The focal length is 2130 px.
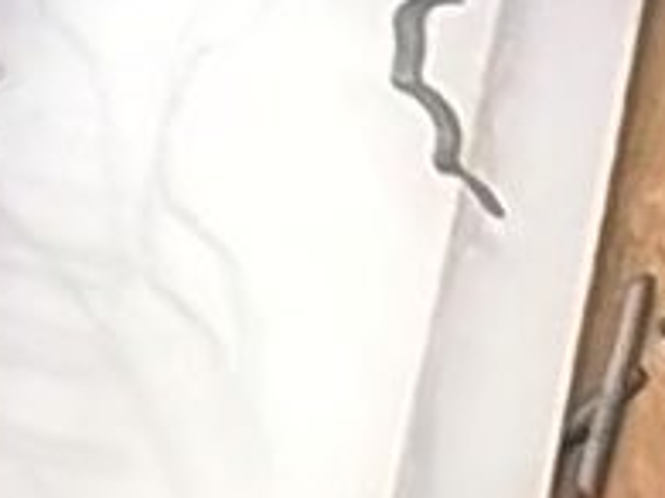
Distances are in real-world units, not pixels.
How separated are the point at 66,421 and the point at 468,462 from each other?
73 mm

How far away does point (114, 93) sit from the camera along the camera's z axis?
40.8 centimetres

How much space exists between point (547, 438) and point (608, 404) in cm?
3.0

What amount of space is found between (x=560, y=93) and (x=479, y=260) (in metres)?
0.040

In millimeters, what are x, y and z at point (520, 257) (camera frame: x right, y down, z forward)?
(36, 2, 404)

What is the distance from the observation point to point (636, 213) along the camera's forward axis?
43.2cm

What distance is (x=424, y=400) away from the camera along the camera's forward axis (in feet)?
1.279

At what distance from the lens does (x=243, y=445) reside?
382 millimetres

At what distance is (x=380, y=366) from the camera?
39.0 cm

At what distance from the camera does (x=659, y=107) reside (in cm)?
44.1

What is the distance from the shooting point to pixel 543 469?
394 millimetres

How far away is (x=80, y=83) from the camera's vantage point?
16.14 inches

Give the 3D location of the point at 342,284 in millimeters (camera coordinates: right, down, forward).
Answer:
(2, 7, 394)

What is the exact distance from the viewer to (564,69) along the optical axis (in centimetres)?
41.8

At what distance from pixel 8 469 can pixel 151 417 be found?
0.088ft

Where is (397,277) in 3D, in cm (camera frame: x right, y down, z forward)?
(1.2, 0.5, 39.6)

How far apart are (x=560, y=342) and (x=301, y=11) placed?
0.081 metres
